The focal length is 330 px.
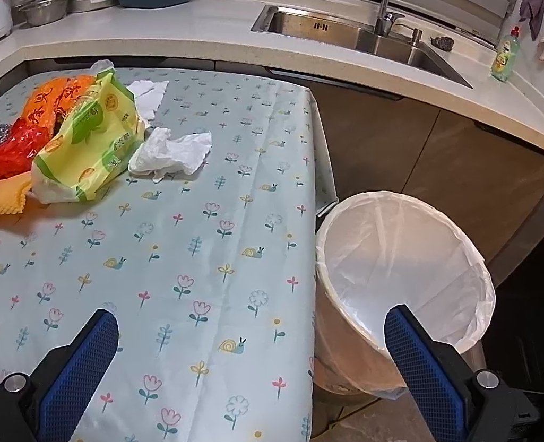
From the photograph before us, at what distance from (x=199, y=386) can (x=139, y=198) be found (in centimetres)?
21.8

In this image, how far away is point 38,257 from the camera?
0.275m

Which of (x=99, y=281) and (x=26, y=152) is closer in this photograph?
(x=99, y=281)

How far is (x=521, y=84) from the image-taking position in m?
0.863

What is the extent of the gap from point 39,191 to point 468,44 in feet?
4.594

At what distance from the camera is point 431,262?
0.471 metres

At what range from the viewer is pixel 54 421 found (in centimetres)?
5.8

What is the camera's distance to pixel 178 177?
0.383 m

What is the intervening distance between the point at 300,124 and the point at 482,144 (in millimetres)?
527

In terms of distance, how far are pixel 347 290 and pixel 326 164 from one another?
301 mm

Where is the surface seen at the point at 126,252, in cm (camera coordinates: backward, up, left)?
(-29.9, -3.1, 14.2)

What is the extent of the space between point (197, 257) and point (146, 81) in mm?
400

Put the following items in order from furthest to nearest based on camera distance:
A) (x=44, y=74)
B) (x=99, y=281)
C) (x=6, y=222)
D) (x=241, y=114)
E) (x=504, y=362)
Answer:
(x=504, y=362) → (x=44, y=74) → (x=241, y=114) → (x=6, y=222) → (x=99, y=281)

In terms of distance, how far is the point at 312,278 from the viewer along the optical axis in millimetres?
316

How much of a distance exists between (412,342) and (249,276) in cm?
22.2

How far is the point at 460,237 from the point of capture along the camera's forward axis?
0.418 meters

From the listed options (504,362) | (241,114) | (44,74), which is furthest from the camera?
(504,362)

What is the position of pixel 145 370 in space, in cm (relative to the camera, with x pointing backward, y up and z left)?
(-22.7, -11.8, 9.8)

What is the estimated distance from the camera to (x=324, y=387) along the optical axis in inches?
17.58

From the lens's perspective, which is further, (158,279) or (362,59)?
(362,59)

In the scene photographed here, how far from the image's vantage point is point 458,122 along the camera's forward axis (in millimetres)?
665

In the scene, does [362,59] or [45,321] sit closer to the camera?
[45,321]

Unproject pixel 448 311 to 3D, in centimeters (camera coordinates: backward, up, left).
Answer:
(-42.1, -13.2, -25.9)
